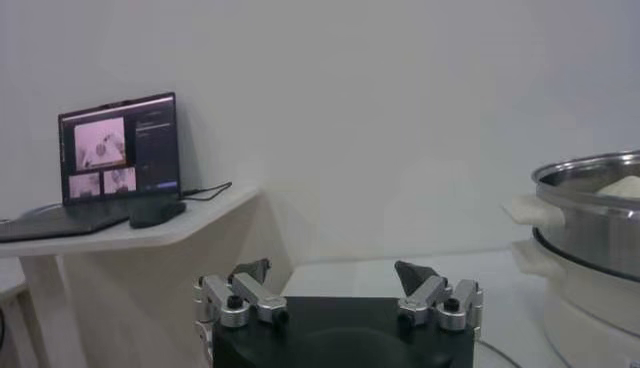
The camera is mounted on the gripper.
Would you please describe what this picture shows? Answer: A black and silver gripper is at the bottom of the view, with an open laptop on a white desk to the left and a white and silver steamer-like pot on a white surface to the right, all in front of a pale wall.
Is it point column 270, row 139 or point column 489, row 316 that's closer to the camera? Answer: point column 489, row 316
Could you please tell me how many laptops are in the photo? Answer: One laptop
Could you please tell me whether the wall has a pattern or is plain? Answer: The wall is plain, with no visible pattern.
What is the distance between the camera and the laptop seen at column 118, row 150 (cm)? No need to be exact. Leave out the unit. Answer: 82
